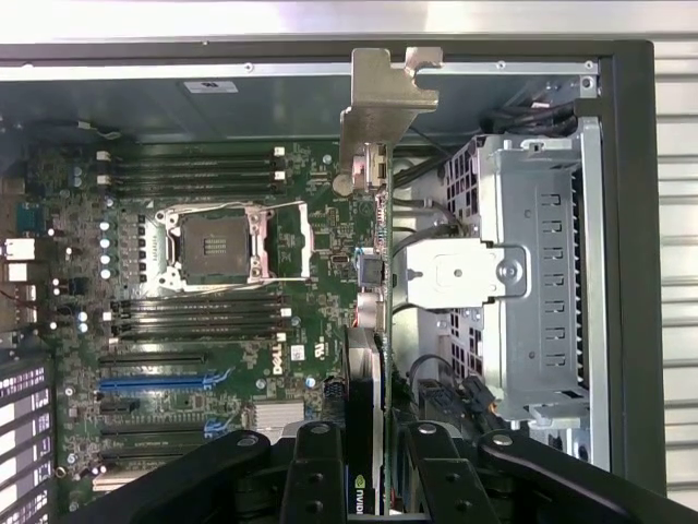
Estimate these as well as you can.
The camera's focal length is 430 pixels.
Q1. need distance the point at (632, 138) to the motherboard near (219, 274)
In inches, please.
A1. The 3D distance between the point at (632, 138) and the motherboard near (219, 274) comes to 12 inches.

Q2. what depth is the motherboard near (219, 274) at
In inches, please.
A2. The photo places the motherboard near (219, 274) at a depth of 15 inches.

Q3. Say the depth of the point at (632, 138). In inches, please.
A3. From the lens, the point at (632, 138) is about 9 inches away.

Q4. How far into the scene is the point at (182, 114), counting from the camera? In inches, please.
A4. The distance from the camera to the point at (182, 114) is 12 inches.

